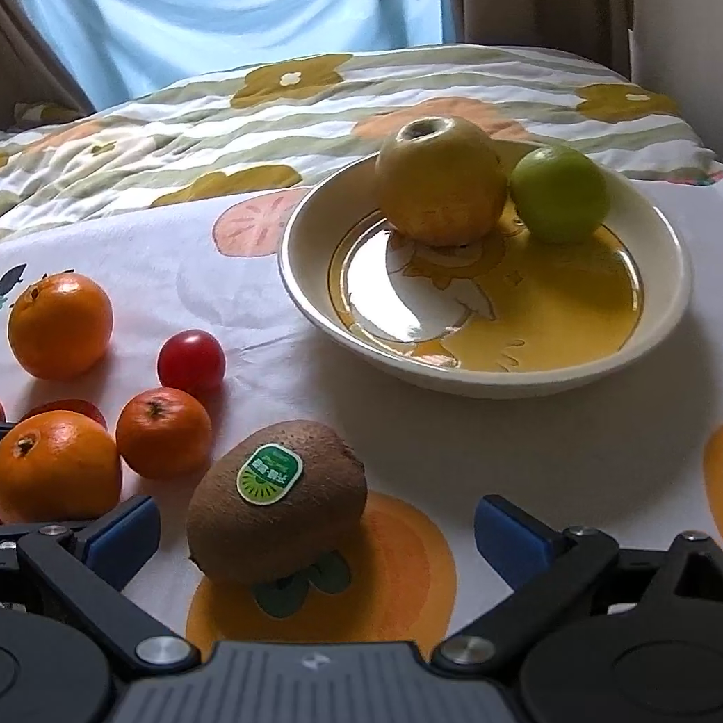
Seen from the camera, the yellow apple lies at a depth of 23.3 centimeters.
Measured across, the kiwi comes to 6.4 centimeters.
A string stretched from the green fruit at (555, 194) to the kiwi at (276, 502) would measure 19.7 centimeters.
